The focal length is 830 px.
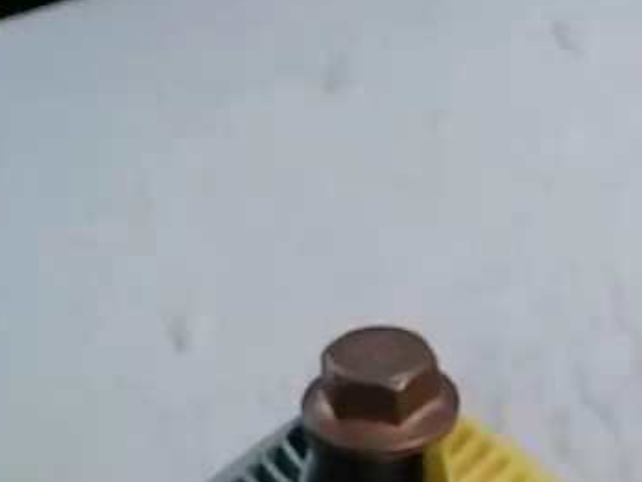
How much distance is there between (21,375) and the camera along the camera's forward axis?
364 millimetres

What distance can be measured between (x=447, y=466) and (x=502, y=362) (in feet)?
0.70

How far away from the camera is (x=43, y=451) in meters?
0.34

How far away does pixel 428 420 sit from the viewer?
0.11 metres

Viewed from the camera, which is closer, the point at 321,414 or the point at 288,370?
the point at 321,414

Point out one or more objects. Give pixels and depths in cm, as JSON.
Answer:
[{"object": "copper-coloured bolt", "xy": [380, 399], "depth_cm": 11.0}]

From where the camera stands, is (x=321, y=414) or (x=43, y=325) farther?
(x=43, y=325)

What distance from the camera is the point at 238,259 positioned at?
0.36 metres

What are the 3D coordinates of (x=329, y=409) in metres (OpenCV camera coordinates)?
(0.001, 0.023, 0.116)

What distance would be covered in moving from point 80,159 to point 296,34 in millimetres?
119

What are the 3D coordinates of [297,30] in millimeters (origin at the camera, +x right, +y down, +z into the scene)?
(-11, -103, 422)

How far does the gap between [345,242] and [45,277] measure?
135 millimetres

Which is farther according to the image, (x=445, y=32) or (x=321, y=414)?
(x=445, y=32)

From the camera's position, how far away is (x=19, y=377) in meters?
0.36

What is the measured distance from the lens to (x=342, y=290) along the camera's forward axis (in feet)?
1.13

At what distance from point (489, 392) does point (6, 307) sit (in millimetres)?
215

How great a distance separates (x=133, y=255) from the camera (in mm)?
379

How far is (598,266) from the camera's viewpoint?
0.32 meters
